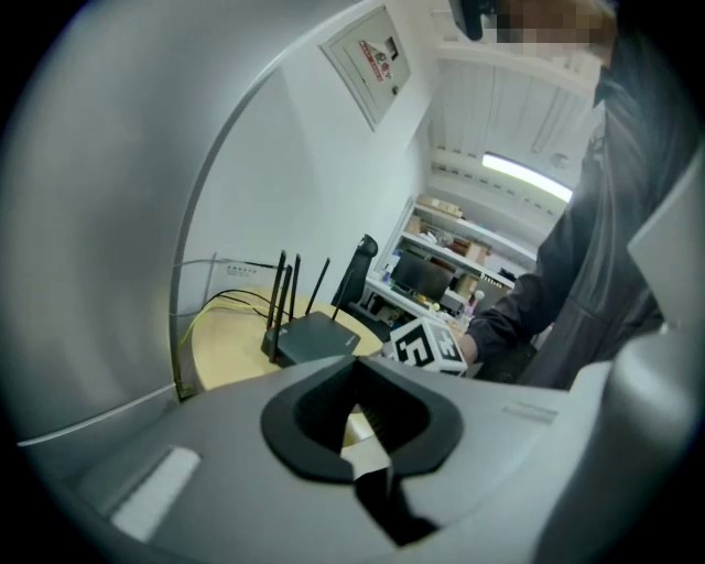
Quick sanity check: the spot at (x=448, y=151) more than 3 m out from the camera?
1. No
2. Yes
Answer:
1
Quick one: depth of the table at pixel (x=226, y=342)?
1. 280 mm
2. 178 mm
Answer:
1
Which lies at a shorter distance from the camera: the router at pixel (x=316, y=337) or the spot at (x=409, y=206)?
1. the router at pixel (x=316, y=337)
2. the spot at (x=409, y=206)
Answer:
1
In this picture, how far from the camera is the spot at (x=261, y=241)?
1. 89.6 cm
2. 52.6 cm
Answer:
2
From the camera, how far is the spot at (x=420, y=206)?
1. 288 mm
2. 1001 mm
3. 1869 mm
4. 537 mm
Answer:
3
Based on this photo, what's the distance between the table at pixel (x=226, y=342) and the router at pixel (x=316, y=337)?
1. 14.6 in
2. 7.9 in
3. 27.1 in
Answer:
2
